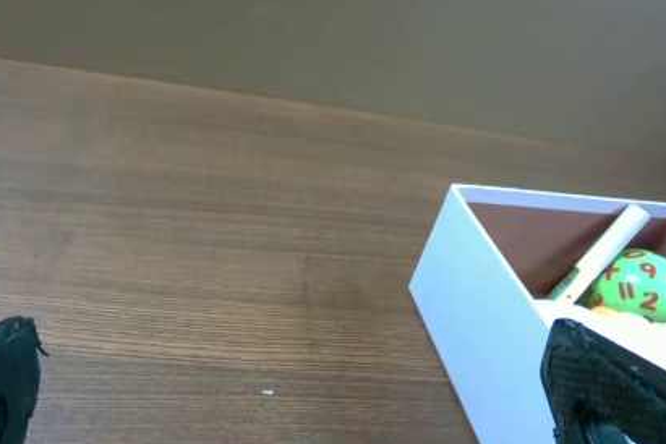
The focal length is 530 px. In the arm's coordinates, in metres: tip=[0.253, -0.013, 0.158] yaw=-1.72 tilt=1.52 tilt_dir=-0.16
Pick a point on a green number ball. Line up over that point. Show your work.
Green number ball: at (640, 287)
Where the gripper would land: below the image
Gap right in the image ≈ 0.257 m
Gap up in the image ≈ 0.192 m
Image right, in the arm's axes = (cos(yaw), sin(yaw)) = (cos(-1.72), sin(-1.72)) = (-0.149, -0.989)
Image up, in the arm's axes = (-sin(yaw), cos(yaw)) = (0.989, -0.149)
Move = gap right × image right + gap up × image up = 0.257 × (-0.149, -0.989) + 0.192 × (0.989, -0.149) = (0.152, -0.283) m
Goal = tip + move = (0.253, -0.013) + (0.152, -0.283) = (0.405, -0.296) m
Length of the move = √(0.152² + (-0.283)²) = 0.321 m
Lined up to begin with (within 0.02 m)? 0.321 ≥ 0.02, so no
